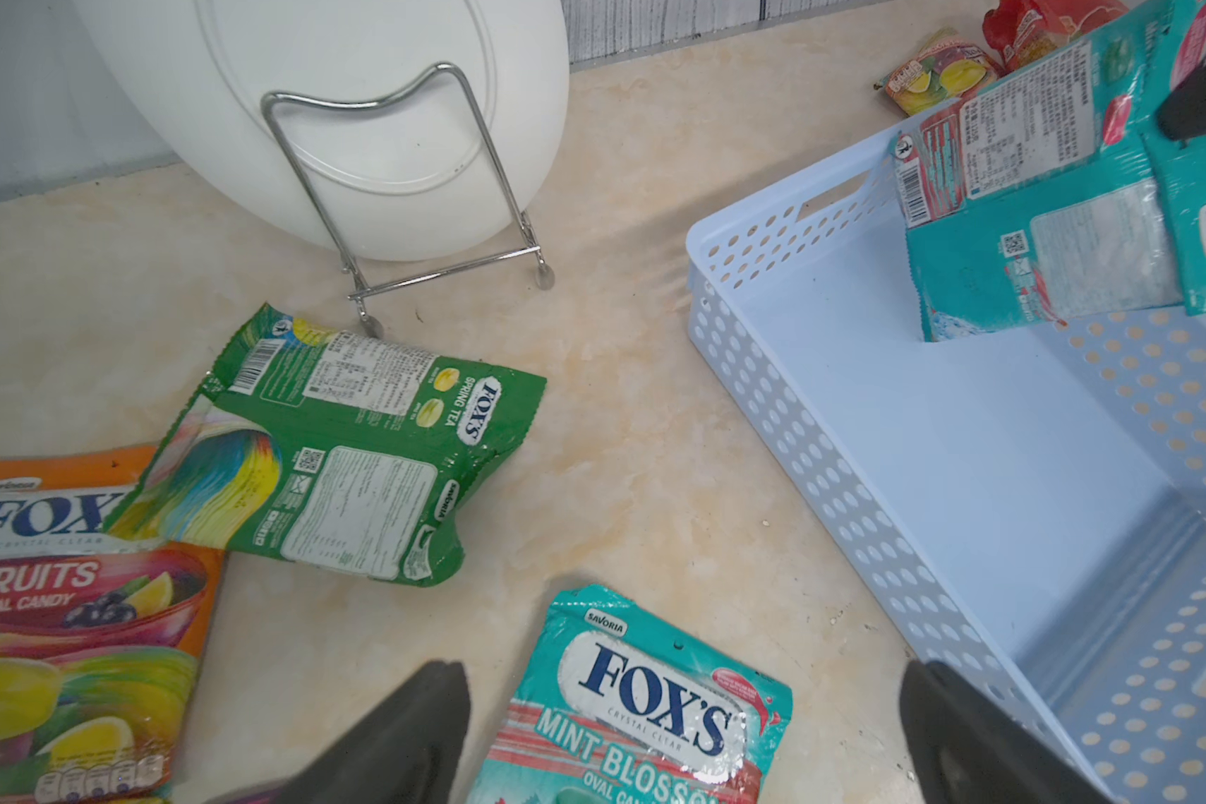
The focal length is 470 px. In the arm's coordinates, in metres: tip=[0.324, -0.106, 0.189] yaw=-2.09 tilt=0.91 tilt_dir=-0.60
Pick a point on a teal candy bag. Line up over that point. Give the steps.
Teal candy bag: pixel (642, 720)
Where the gripper would land: (635, 655)
Offset right in the image ~ 0.004 m
Offset up in the image ~ -0.027 m
Image right, in the arm's axes = (cos(yaw), sin(yaw)) = (cos(-2.09), sin(-2.09)) = (-0.496, -0.868)
Image up, in the arm's axes = (-sin(yaw), cos(yaw)) = (0.868, -0.496)
Move = offset right * image right + offset up * image up = 0.004 * (-0.496, -0.868) + (-0.027) * (0.868, -0.496) = (-0.025, 0.010) m
Target = tip + move = (0.324, -0.106) + (-0.025, 0.010) = (0.299, -0.096) m
Distance to move = sqrt((-0.025)**2 + 0.010**2) = 0.027 m
Lined up to begin with (within 0.02 m)? 0.027 >= 0.02, so no
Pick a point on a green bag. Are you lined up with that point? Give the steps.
Green bag: pixel (336, 435)
Where the gripper would land: (635, 655)
Offset right in the image ~ -0.167 m
Offset up in the image ~ 0.101 m
Image right, in the arm's axes = (cos(yaw), sin(yaw)) = (cos(-2.09), sin(-2.09)) = (-0.496, -0.868)
Image up, in the arm's axes = (-sin(yaw), cos(yaw)) = (0.868, -0.496)
Move = offset right * image right + offset up * image up = -0.167 * (-0.496, -0.868) + 0.101 * (0.868, -0.496) = (0.171, 0.095) m
Target = tip + move = (0.324, -0.106) + (0.171, 0.095) = (0.495, -0.011) m
Distance to move = sqrt(0.171**2 + 0.095**2) = 0.196 m
Lined up (within 0.02 m)? 0.196 >= 0.02, so no
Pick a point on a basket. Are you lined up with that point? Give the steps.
Basket: pixel (1065, 490)
Where the gripper would land: (635, 655)
Offset right in the image ~ 0.281 m
Offset up in the image ~ 0.090 m
Image right, in the arm's axes = (cos(yaw), sin(yaw)) = (cos(-2.09), sin(-2.09)) = (-0.496, -0.868)
Image up, in the arm's axes = (-sin(yaw), cos(yaw)) = (0.868, -0.496)
Move = offset right * image right + offset up * image up = 0.281 * (-0.496, -0.868) + 0.090 * (0.868, -0.496) = (-0.061, -0.289) m
Target = tip + move = (0.324, -0.106) + (-0.061, -0.289) = (0.263, -0.395) m
Distance to move = sqrt((-0.061)**2 + (-0.289)**2) = 0.295 m
Lined up (within 0.02 m)? 0.295 >= 0.02, so no
